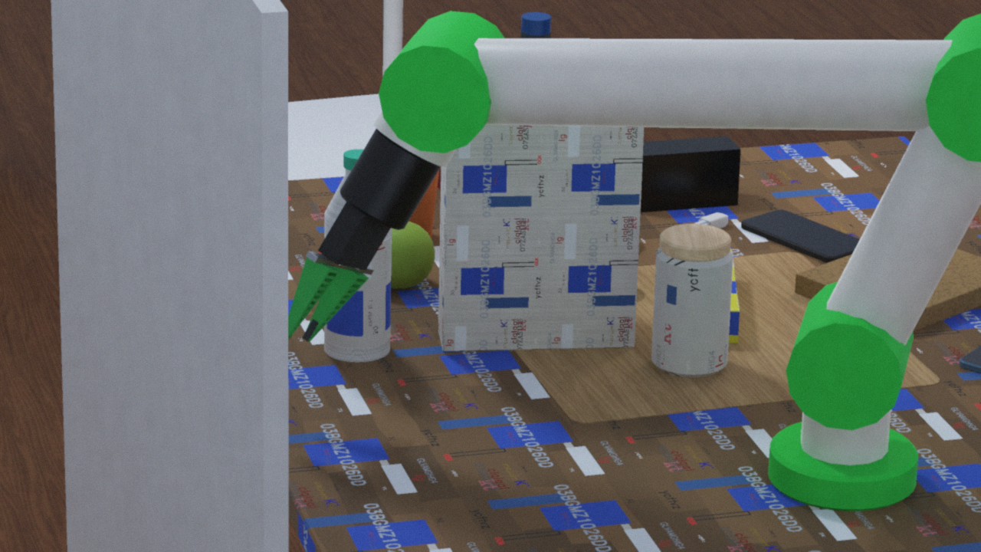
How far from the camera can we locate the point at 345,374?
123.69 inches

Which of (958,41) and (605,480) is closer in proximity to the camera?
(958,41)

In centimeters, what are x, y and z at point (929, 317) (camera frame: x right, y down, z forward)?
(45.8, 4.4, 328.8)

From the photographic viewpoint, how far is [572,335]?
320.8 cm

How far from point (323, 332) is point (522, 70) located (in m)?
0.472

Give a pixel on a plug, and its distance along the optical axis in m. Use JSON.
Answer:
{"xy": [714, 220], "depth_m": 3.536}

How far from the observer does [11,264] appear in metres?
5.216

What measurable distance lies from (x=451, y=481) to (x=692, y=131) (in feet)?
10.076

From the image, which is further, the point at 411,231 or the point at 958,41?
the point at 411,231

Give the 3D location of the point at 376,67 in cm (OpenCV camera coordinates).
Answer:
(-22.6, -41.4, 624.7)

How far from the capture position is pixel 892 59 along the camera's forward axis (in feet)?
9.082

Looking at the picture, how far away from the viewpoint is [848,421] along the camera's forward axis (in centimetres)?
285.2

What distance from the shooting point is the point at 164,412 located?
2.961 meters

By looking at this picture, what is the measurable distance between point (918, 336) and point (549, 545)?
0.637 metres

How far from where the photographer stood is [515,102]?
290.0cm

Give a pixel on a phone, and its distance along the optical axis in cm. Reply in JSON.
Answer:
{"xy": [802, 234], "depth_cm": 351.3}

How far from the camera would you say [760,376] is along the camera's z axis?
3.158m

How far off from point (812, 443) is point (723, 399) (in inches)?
8.63

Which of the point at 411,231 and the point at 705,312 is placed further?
the point at 411,231
